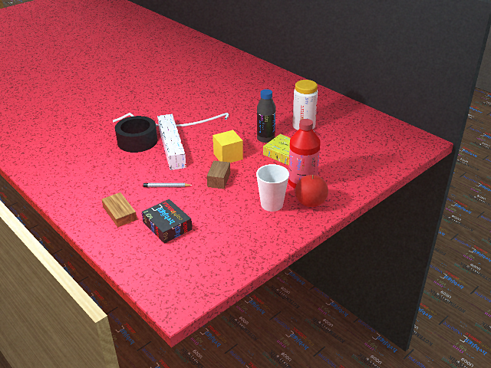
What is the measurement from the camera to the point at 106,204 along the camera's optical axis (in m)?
1.26

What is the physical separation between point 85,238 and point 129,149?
333 mm

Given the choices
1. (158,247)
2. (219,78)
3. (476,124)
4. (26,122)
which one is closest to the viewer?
(158,247)

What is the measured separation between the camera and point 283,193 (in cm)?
125.1

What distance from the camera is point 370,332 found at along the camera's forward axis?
6.774 feet

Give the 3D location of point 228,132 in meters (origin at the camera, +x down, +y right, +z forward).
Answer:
(-0.131, -0.043, 1.440)

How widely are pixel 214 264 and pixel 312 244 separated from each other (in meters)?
0.22

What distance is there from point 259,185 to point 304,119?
17.9cm

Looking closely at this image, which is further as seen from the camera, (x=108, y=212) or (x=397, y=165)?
(x=397, y=165)

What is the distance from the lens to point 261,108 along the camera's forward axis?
4.755 ft

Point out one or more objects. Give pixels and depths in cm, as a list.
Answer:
- bottle (303, 152): 127.4 cm
- block (228, 146): 139.9 cm

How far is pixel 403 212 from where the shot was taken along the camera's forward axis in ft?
5.66

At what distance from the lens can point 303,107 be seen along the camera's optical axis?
149.4cm

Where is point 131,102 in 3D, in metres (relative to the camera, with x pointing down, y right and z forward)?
(-0.241, -0.337, 1.689)

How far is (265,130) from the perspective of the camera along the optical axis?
1.48 meters

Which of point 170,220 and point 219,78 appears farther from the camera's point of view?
point 219,78

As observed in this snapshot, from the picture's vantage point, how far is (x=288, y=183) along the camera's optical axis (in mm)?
1357

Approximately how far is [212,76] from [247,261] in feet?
2.77
